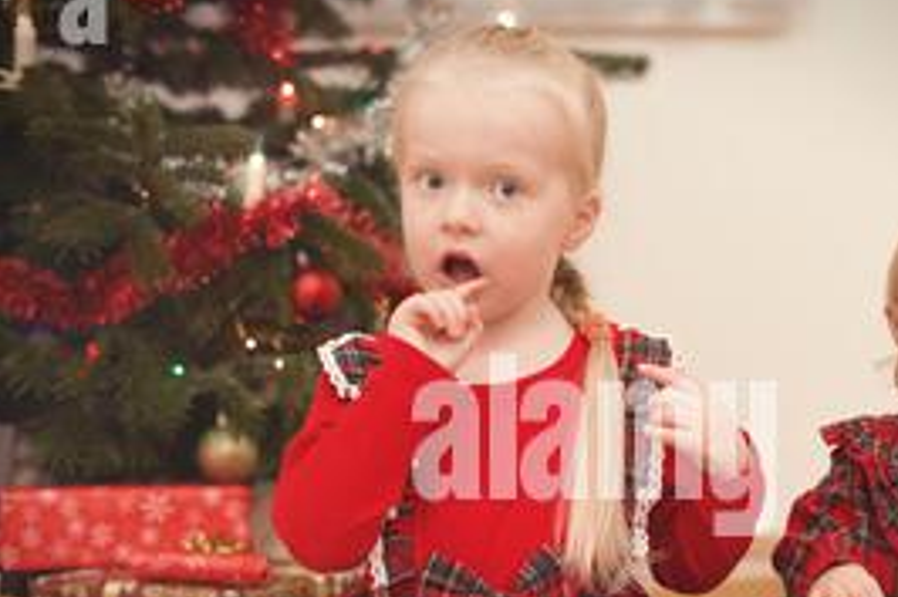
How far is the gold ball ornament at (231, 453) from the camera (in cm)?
173.7
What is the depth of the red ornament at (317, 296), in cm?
172.1
